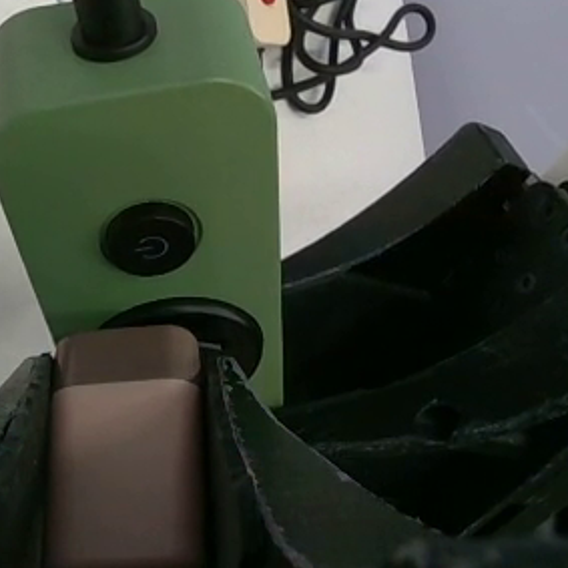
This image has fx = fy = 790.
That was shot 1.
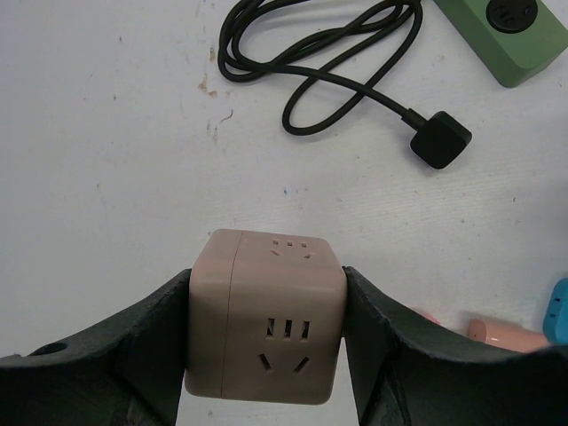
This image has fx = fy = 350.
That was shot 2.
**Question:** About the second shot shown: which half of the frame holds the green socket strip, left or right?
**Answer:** right

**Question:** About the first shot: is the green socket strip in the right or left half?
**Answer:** left

